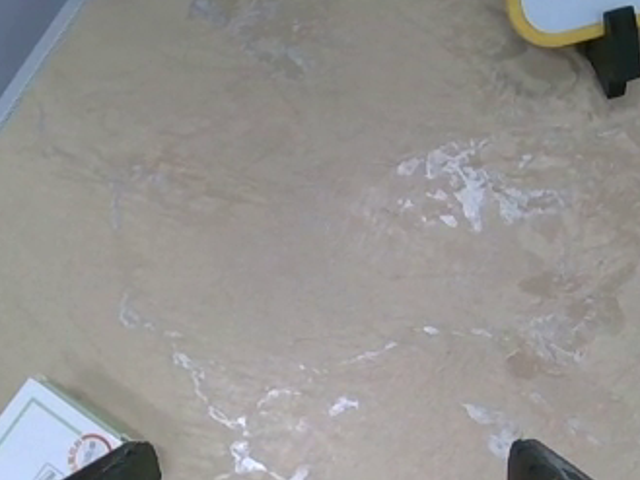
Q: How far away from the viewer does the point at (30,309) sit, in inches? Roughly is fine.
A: The camera is 14 in from the point at (30,309).
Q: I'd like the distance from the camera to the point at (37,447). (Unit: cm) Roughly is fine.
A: 30 cm.
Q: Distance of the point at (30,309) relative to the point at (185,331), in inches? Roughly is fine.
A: Close to 3 in.
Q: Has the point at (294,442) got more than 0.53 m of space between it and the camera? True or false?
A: false
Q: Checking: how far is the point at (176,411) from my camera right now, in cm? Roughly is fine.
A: Roughly 34 cm.
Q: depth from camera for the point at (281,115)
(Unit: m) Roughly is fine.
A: I'd estimate 0.38 m.
